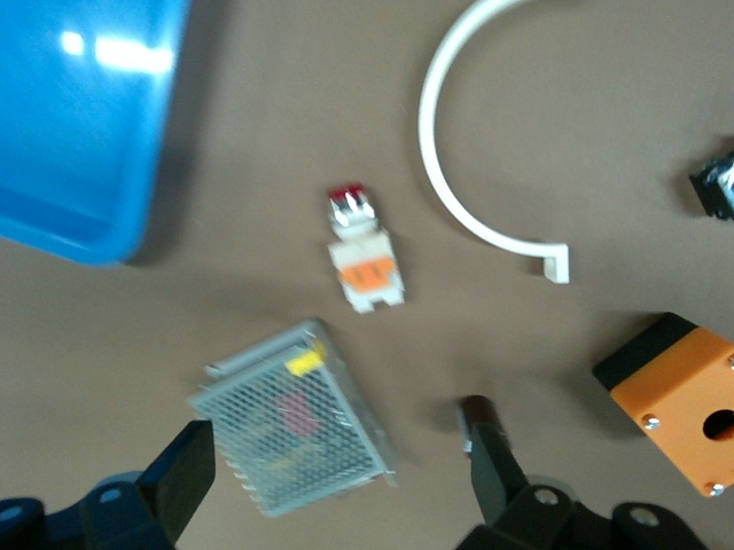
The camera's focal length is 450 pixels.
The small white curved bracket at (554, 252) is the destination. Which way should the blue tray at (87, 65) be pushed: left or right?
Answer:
right
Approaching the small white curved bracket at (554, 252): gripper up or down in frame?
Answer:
up
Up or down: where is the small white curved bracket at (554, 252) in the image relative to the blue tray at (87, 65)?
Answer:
down
